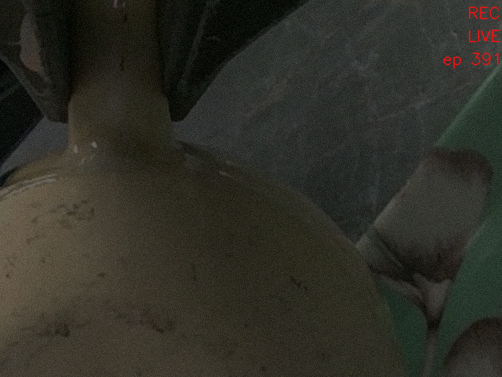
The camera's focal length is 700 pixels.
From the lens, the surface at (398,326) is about 18.6 cm away.
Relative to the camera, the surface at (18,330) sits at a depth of 9.8 cm.
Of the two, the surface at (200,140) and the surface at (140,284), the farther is the surface at (200,140).
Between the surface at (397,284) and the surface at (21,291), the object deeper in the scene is the surface at (397,284).
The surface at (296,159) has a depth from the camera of 26.1 cm.
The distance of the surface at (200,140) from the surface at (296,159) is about 8.2 cm.
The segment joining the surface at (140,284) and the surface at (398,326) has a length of 10.1 cm.
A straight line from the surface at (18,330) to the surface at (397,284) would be 11.2 cm long.
